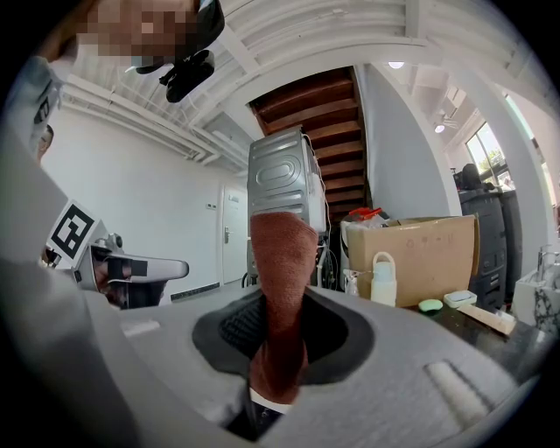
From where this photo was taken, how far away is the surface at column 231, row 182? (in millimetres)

2765 mm

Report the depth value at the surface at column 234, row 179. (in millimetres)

2843 mm

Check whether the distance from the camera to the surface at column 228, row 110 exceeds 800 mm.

Yes

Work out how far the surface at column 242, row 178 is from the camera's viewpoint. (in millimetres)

3103 mm

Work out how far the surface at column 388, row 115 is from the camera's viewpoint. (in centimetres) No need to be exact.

81 cm

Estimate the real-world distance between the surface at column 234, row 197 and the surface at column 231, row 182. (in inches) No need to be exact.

13 in

